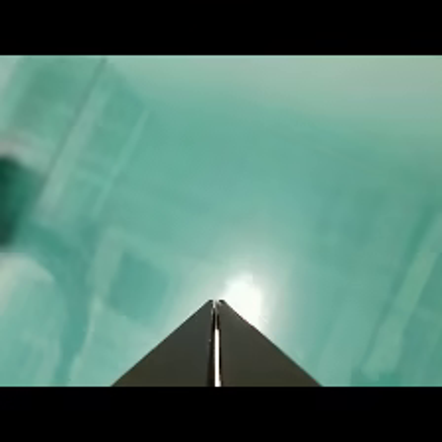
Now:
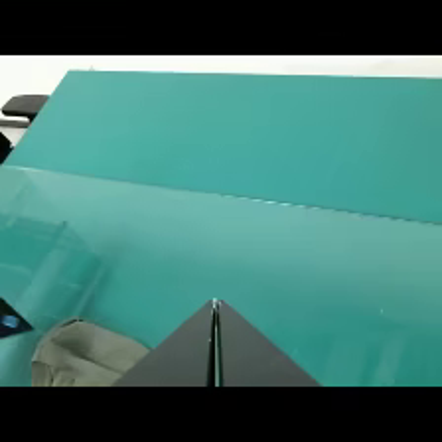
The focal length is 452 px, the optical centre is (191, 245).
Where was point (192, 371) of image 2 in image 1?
on the gripper
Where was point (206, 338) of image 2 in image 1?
on the gripper
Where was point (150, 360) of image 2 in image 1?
on the gripper
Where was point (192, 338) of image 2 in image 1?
on the gripper
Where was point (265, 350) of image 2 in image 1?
on the gripper
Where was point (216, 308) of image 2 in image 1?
on the gripper
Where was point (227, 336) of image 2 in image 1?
on the gripper
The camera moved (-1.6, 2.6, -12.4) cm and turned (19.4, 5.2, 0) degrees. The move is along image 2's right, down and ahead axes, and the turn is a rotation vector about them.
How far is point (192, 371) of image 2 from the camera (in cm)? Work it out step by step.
Match in image 1: it moves with the camera, so can't triangulate
Depth: about 11.3 cm
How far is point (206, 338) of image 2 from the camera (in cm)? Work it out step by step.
Match in image 1: it moves with the camera, so can't triangulate
Depth: about 13.4 cm
